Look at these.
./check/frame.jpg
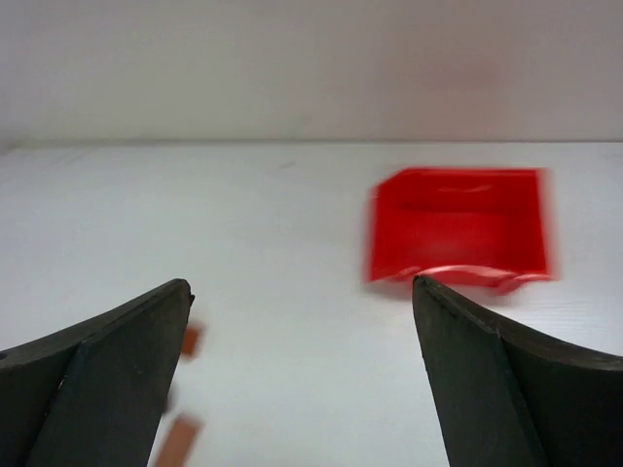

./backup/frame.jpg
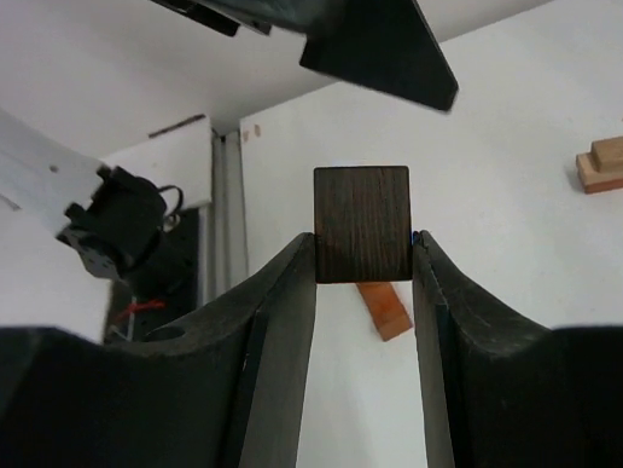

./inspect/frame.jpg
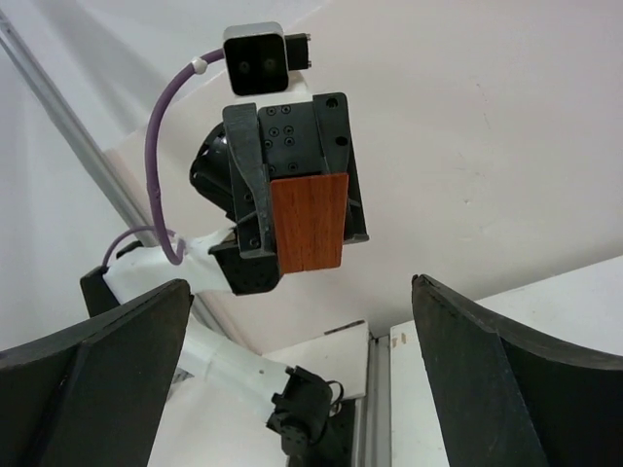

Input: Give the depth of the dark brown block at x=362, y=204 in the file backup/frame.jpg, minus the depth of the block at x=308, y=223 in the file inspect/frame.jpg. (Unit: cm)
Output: -2.2 cm
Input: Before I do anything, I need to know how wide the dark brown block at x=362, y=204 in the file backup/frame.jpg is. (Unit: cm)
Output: 3.0 cm
